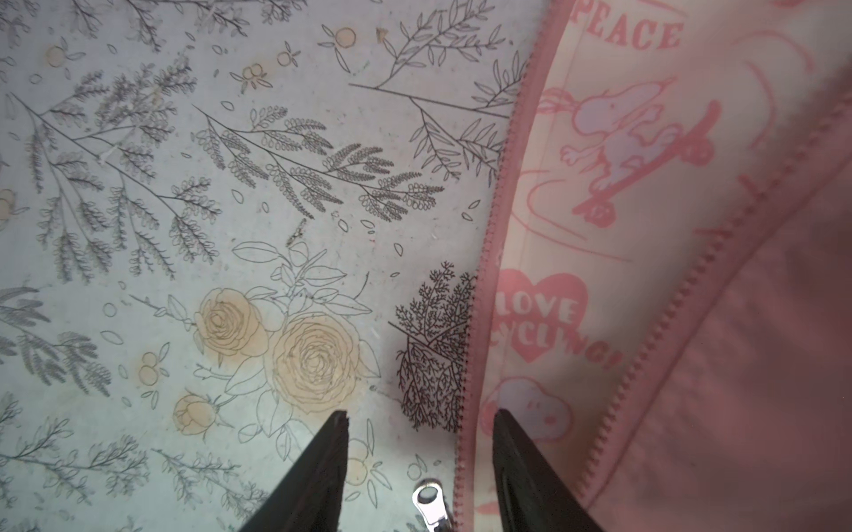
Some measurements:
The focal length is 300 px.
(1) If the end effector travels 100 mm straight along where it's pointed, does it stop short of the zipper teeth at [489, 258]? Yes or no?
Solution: No
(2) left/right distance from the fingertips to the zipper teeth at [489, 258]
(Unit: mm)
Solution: Right by 28 mm
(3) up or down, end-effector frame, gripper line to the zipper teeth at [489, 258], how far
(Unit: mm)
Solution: Up by 37 mm
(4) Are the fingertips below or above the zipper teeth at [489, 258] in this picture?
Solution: Below
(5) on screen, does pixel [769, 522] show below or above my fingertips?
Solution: Below
